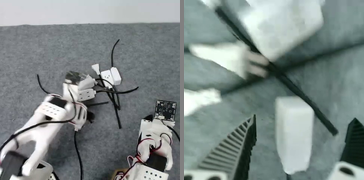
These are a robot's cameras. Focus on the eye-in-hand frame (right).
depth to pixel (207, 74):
5.3 in
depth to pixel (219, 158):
3.3 in
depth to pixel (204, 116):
5.8 in
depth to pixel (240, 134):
4.0 in
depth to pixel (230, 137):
3.9 in
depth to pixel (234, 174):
3.0 in
